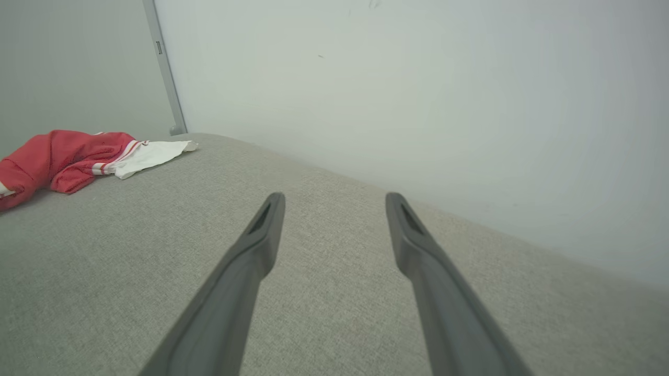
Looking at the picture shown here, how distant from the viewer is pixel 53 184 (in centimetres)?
34.1

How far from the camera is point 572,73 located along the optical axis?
330 mm

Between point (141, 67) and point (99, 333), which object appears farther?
point (141, 67)

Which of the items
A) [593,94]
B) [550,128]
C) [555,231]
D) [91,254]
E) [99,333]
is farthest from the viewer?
[555,231]

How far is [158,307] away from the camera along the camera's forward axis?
20.6 cm

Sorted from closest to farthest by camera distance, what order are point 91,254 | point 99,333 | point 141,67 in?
point 99,333
point 91,254
point 141,67

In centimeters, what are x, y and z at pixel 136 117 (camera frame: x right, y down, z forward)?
(-62.3, -21.4, 79.1)

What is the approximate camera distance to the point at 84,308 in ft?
0.665

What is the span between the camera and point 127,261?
24.3 centimetres

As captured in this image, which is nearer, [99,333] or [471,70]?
[99,333]

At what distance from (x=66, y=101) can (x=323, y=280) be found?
855 millimetres

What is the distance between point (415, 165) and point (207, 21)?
0.642 meters

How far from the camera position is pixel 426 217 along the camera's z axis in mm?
339

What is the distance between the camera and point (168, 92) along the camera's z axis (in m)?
0.848

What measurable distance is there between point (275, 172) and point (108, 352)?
29.1 centimetres

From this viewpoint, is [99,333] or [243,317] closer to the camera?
[243,317]

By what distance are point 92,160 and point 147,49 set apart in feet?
1.812

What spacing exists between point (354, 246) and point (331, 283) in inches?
2.11

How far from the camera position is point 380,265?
0.832 ft

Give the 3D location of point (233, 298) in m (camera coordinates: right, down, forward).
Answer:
(-0.026, 0.030, 0.066)

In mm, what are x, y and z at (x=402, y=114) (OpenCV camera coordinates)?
(131, -134, 479)

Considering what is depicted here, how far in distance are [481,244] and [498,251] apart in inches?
0.76

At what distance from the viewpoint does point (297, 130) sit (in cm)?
63.8
